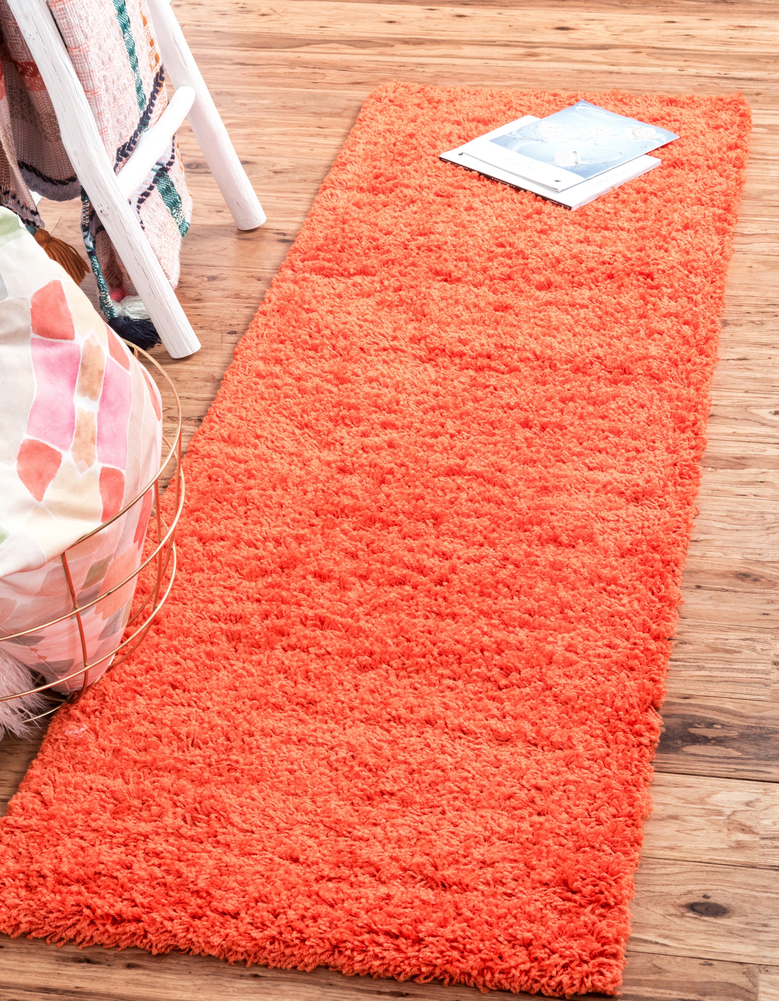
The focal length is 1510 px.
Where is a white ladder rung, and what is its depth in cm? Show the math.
Location: (155, 141)
Opposite edges: (121, 192), (191, 87)
Span in the image = √((191 - 121)² + (192 - 87)²) = 126 px
Real span ≈ 24.0 cm
Depth = focal length · real span / span in the image = 1510 · 24.0 / 126 = 287.6 cm
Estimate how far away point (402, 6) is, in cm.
392.8
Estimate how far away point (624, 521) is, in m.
2.54
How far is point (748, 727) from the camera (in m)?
2.31
